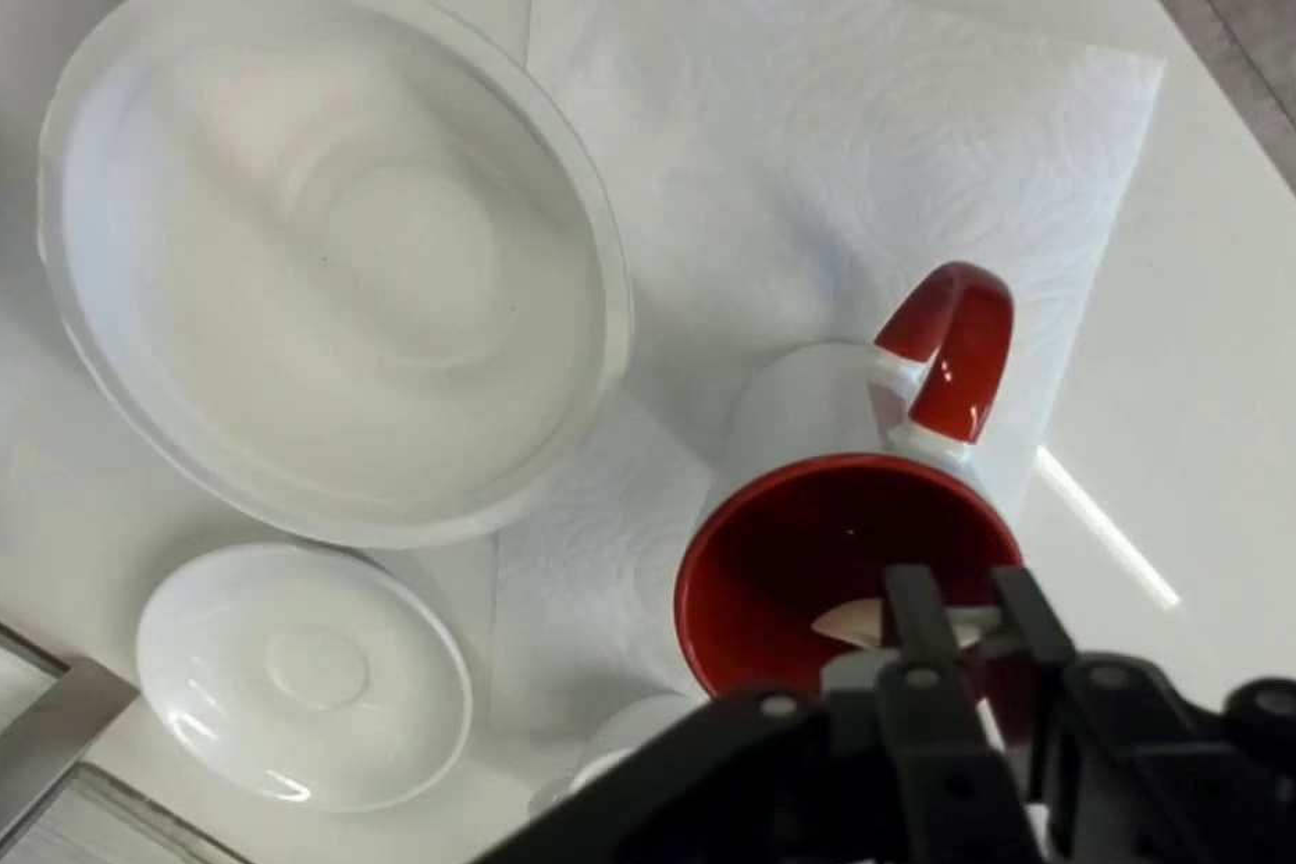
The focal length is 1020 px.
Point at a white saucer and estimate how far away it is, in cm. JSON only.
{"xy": [302, 665], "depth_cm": 38.3}
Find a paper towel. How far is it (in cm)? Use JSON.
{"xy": [839, 144], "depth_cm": 30.1}
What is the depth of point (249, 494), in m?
0.297
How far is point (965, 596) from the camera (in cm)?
27.2
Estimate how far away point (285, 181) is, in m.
0.306
